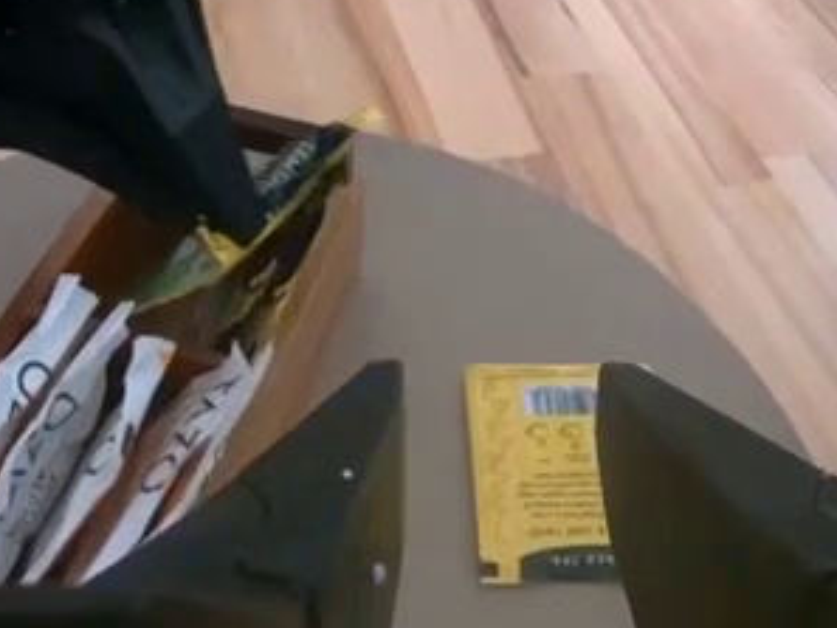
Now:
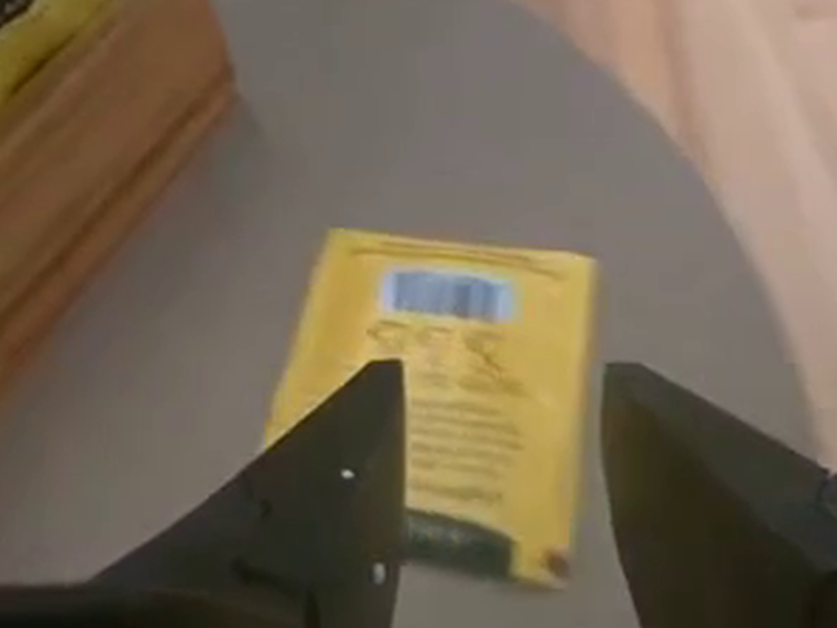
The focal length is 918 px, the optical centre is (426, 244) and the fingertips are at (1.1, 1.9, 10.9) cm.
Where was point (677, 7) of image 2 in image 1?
[639, 182]
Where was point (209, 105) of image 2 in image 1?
[351, 286]
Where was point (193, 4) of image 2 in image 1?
[358, 214]
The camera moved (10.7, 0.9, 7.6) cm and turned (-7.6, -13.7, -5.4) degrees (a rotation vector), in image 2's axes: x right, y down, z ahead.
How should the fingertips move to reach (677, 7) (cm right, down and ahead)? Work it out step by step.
Match in image 1: (639, 182)
Lens distortion: small
With the camera's turn undone = (639, 182) rotated by (7.6, 13.7, 5.4) degrees = (907, 80)
Shift in x = 907 - 677 = 230 px
Pixels from centre = 907 - 426 = 481 px
Depth = (focal length · move right - pixels from centre · move ahead) / shift = (918 · 10.7 - 481 · 7.6) / 230 = (9822.6 - 3655.6) / 230 = 6167 / 230 = 26.8 cm
Right of the camera = (x - centre x) · depth / focal length = (677 - 426) · 26.8 / 918 = 7.3 cm
Down from the camera = (y - centre y) · depth / focal length = (7 - 244) · 26.8 / 918 = -6.9 cm
Offset = (right, down, depth) - fingertips = (7.3, -6.9, 26.8) - (1.1, 1.9, 10.9) = (6.2, -8.8, 15.9) cm
Would the fingertips close on that exact spot? no
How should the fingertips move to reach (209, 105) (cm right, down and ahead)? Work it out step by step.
Match in image 1: (351, 286)
Lens distortion: small
With the camera's turn undone = (351, 286) rotated by (7.6, 13.7, 5.4) degrees = (574, 167)
Shift in x = 574 - 209 = 365 px
Pixels from centre = 574 - 426 = 148 px
Depth = (focal length · move right - pixels from centre · move ahead) / shift = (918 · 10.7 - 148 · 7.6) / 365 = (9822.6 - 1124.8) / 365 = 8697.8 / 365 = 23.8 cm
Right of the camera = (x - centre x) · depth / focal length = (209 - 426) · 23.8 / 918 = -5.6 cm
Down from the camera = (y - centre y) · depth / focal length = (105 - 244) · 23.8 / 918 = -3.6 cm
Offset = (right, down, depth) - fingertips = (-5.6, -3.6, 23.8) - (1.1, 1.9, 10.9) = (-6.7, -5.5, 12.9) cm
Would the fingertips close on that exact spot? no
